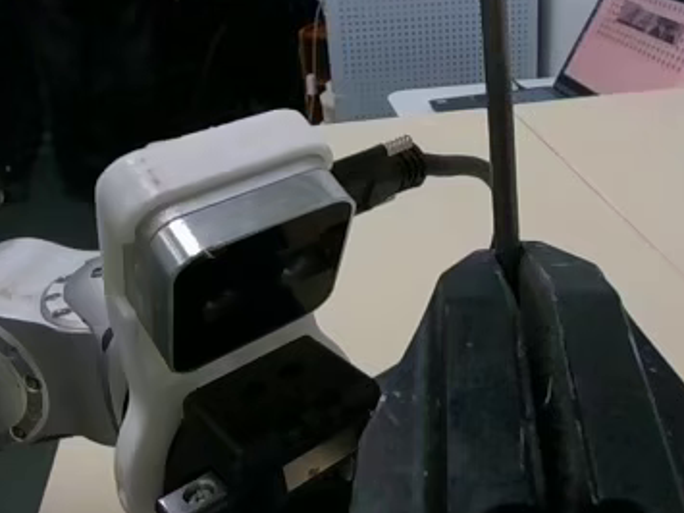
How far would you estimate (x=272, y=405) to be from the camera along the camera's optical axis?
16.3 centimetres

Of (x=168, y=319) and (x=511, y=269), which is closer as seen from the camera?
(x=511, y=269)

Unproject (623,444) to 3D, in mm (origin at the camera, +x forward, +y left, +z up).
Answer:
(61, -23, -16)

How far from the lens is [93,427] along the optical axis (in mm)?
243

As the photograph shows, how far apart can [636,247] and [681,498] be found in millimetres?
469

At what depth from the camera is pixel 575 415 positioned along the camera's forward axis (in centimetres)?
6.5

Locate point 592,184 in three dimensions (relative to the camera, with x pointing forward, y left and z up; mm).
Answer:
(582, -199, 57)

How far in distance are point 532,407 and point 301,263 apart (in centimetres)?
9.4

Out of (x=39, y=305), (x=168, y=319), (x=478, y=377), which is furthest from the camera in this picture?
(x=39, y=305)

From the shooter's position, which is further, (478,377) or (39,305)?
(39,305)

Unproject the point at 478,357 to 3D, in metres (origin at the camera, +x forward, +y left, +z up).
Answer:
(0.071, -0.013, -0.009)

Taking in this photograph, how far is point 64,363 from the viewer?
234 mm

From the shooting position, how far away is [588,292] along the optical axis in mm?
77

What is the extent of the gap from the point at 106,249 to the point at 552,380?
0.343 feet

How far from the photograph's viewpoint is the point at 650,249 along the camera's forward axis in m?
0.490

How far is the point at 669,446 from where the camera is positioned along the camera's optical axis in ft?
0.202

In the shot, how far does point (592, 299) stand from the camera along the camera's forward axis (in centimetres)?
7.6

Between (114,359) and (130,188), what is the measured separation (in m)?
0.086

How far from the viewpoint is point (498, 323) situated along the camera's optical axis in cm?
7.4

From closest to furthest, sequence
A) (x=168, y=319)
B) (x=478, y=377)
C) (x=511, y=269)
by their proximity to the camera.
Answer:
(x=478, y=377) → (x=511, y=269) → (x=168, y=319)

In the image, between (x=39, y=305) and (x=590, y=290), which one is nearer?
(x=590, y=290)
